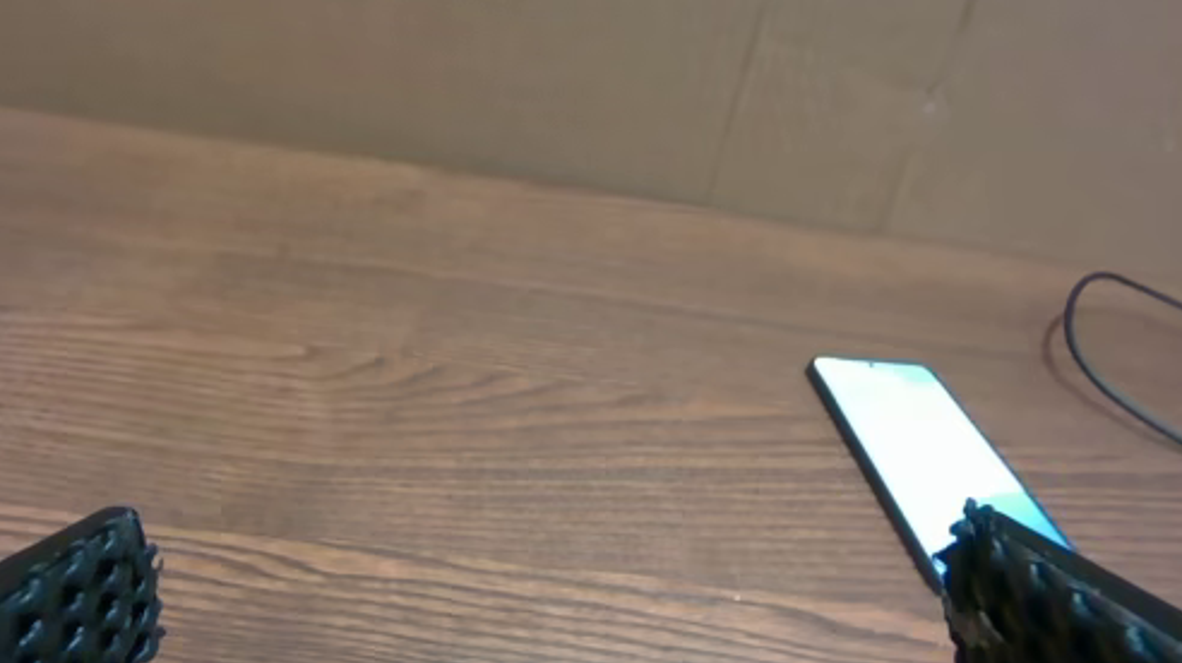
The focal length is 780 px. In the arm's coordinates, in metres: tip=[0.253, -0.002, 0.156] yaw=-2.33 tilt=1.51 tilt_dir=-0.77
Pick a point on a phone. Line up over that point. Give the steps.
Phone: at (930, 464)
Spot straight below the gripper: below the picture
Gap right in the picture ≈ 0.224 m
Gap up in the picture ≈ 0.216 m
Picture right, in the arm's axes = (cos(yaw), sin(yaw)) = (cos(-2.33), sin(-2.33)) = (-0.688, -0.725)
Picture up, in the arm's axes = (-sin(yaw), cos(yaw)) = (0.725, -0.688)
Move = gap right * picture right + gap up * picture up = 0.224 * (-0.688, -0.725) + 0.216 * (0.725, -0.688) = (0.002, -0.311) m
New position = tip + move = (0.253, -0.002) + (0.002, -0.311) = (0.255, -0.313) m
Length of the move = sqrt(0.002^2 + (-0.311)^2) = 0.311 m
Lined up before the move (within 0.02 m)? 0.311 >= 0.02, so no
